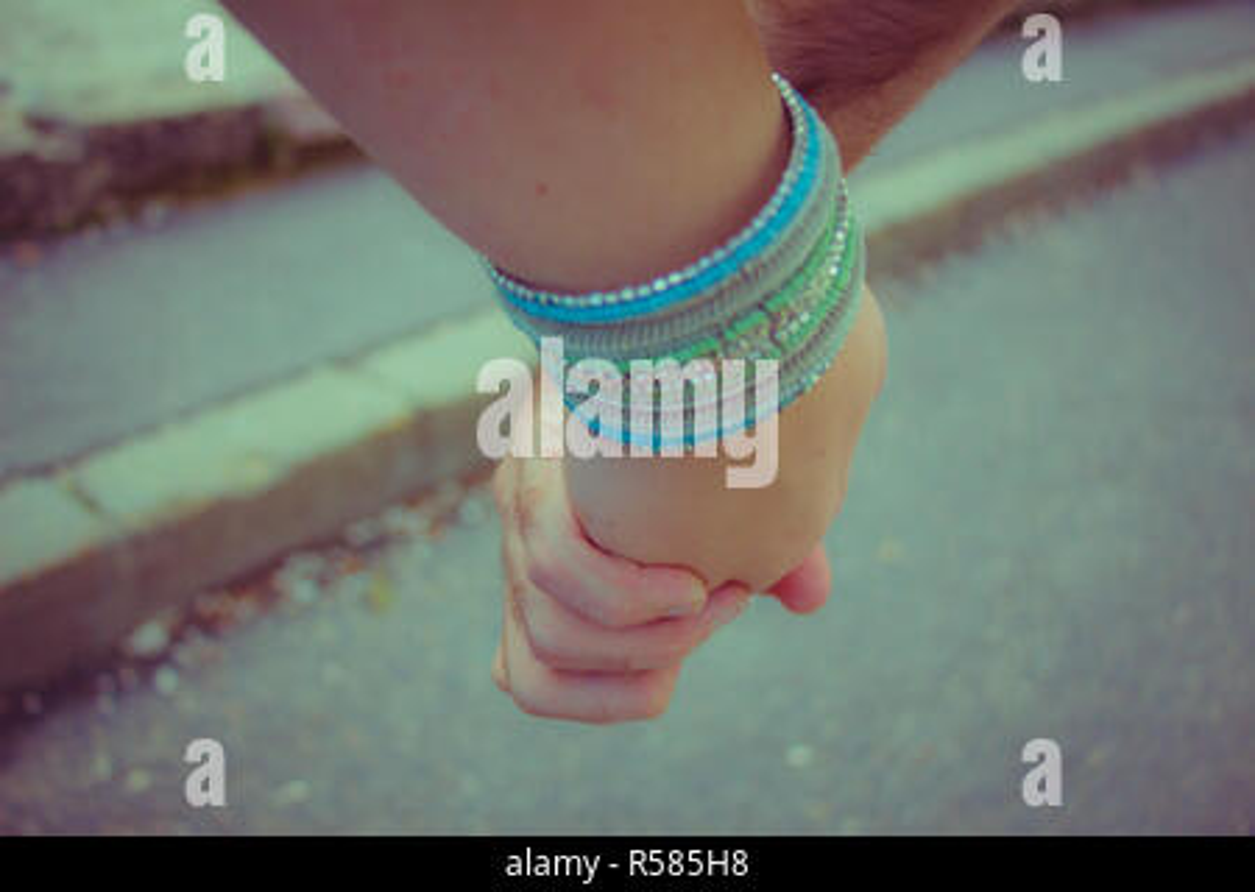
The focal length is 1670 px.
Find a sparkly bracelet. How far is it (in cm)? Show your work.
Location: (718, 308)
Endpoints: (567, 402), (854, 218)
Span in pixels = √((854 - 567)² + (402 - 218)²) = 341 px
Physical span ≈ 6.3 cm
Distance from the camera = focal length × physical span / span in pixels = 1670 × 6.3 / 341 = 30.9 cm
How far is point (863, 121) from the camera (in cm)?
40.4
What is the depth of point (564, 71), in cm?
27.5
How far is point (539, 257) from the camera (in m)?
0.30
